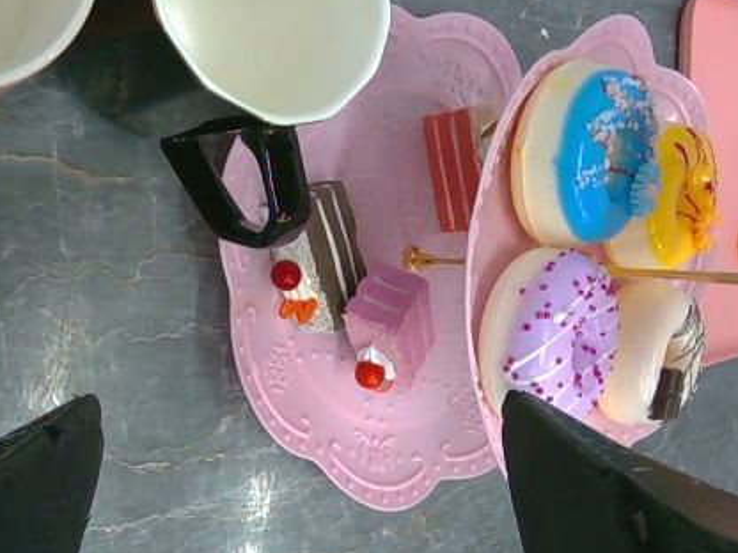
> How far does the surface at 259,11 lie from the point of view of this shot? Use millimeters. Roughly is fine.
253 mm.
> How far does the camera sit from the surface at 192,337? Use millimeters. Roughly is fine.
304 mm.
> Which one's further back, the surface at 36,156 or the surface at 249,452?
The surface at 249,452.
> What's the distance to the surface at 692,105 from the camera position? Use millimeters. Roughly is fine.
340 mm.
